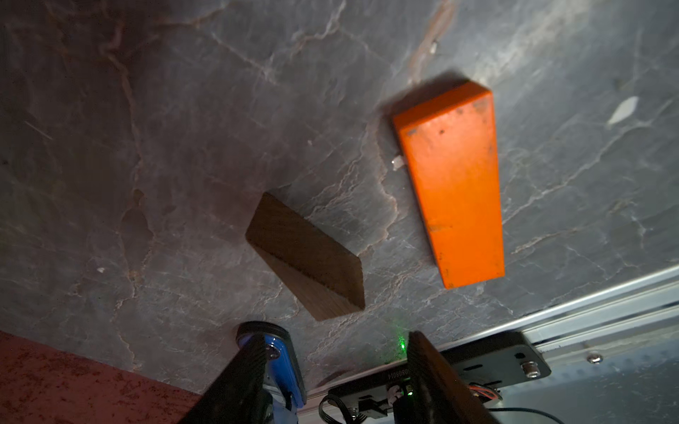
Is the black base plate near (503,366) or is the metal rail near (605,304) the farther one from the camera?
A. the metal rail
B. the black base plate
B
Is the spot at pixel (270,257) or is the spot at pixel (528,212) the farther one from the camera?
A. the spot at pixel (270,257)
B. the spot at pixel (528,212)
B
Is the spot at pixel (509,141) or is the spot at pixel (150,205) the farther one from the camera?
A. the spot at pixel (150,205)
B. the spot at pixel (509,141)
A
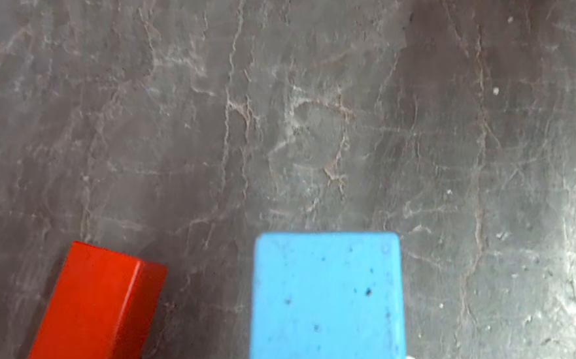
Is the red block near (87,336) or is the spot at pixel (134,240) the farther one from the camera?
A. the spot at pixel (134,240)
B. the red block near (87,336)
A
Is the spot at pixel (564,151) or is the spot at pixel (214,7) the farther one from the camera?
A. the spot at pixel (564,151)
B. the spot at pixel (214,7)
B
